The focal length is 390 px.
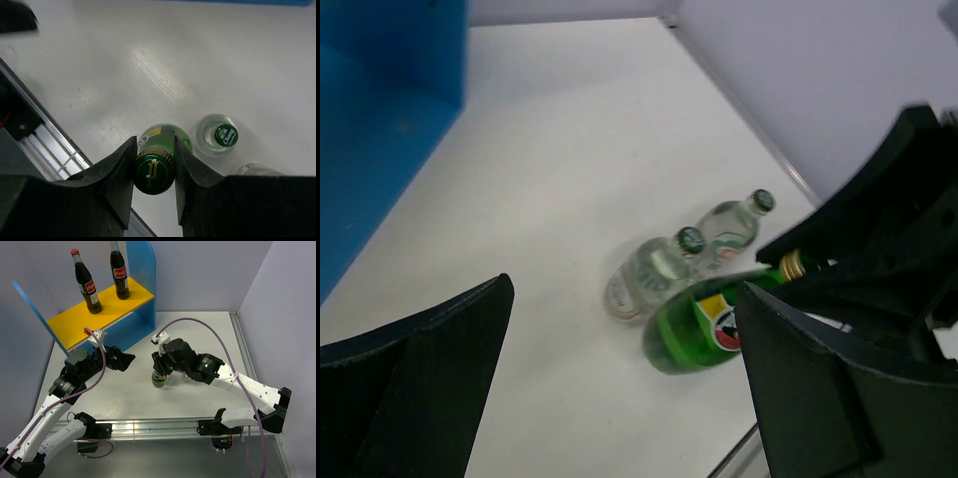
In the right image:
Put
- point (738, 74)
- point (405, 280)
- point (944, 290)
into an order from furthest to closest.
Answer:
point (738, 74) > point (405, 280) > point (944, 290)

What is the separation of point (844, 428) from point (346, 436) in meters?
0.088

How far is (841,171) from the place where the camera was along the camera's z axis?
753 mm

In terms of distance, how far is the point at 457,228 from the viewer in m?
0.442

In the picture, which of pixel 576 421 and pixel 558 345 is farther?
pixel 558 345

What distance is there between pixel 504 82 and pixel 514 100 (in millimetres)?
34

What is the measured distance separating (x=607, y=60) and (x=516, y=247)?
41.5 centimetres

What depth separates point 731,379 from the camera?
0.492 m

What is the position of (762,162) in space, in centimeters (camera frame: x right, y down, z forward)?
(23.3, -14.5, 74.0)

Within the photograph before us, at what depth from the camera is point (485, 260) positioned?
0.438 m

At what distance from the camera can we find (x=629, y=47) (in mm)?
743

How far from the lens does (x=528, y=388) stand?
0.393m

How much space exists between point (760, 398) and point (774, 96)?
0.796m

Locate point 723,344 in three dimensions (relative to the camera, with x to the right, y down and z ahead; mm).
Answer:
(60, 76, 278)

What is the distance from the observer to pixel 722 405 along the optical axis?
0.470m

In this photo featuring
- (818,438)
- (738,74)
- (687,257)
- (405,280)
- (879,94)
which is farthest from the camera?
(738,74)

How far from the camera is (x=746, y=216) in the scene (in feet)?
1.407

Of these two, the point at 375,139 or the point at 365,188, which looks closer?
the point at 365,188

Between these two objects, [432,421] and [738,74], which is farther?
[738,74]

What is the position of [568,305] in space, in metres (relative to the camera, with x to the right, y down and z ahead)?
(-0.081, 0.076, 0.452)

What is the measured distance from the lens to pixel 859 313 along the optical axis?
0.711 feet

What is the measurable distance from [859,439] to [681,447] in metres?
0.411

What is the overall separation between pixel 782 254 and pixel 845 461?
0.581ft
